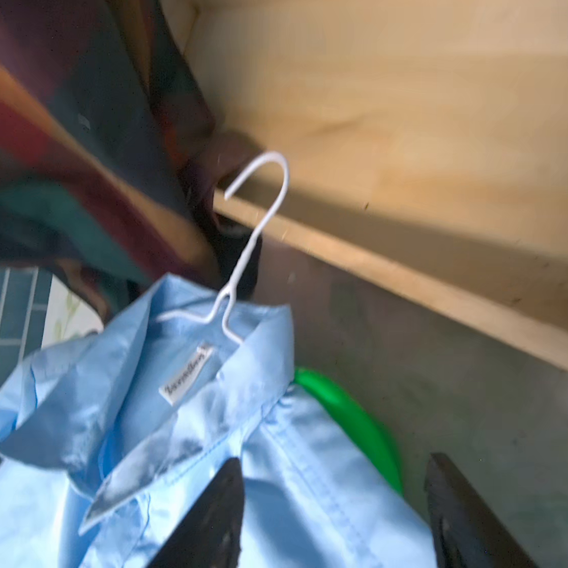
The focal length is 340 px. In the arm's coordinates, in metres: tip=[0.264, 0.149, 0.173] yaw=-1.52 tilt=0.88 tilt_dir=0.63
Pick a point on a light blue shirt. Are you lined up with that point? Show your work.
Light blue shirt: pixel (50, 520)
Spot straight below the gripper: (464, 408)
Error right in the picture ≈ -0.200 m
Error up in the picture ≈ -0.058 m
Picture right, in the arm's axes = (cos(yaw), sin(yaw)) = (cos(-1.52), sin(-1.52)) = (0.051, -0.999)
Picture up, in the arm's axes = (-sin(yaw), cos(yaw)) = (0.999, 0.051)
Move = error right * picture right + error up * picture up = -0.200 * (0.051, -0.999) + (-0.058) * (0.999, 0.051) = (-0.068, 0.197) m
Target = tip + move = (0.264, 0.149) + (-0.068, 0.197) = (0.196, 0.346) m
Distance to move = sqrt((-0.068)^2 + 0.197^2) = 0.208 m
Lined up (within 0.02 m)? 0.208 >= 0.02, so no
